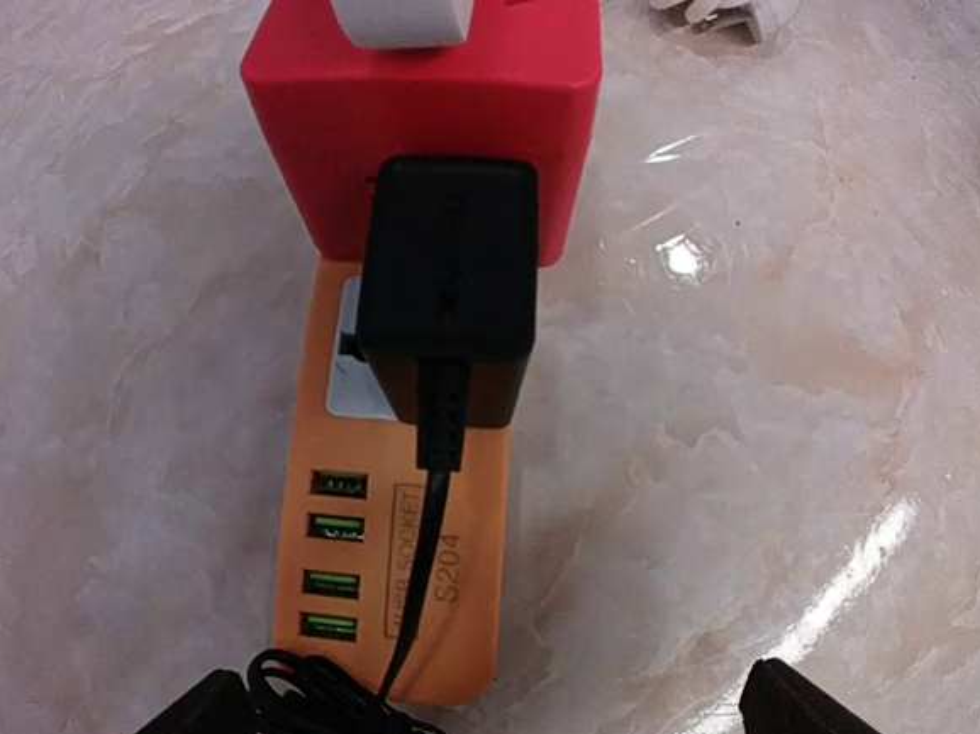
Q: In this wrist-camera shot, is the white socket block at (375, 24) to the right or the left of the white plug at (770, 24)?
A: left
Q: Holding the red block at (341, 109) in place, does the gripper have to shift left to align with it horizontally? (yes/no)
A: yes
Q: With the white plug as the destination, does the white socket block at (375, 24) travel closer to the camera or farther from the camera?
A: farther
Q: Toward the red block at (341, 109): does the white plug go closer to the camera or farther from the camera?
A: closer
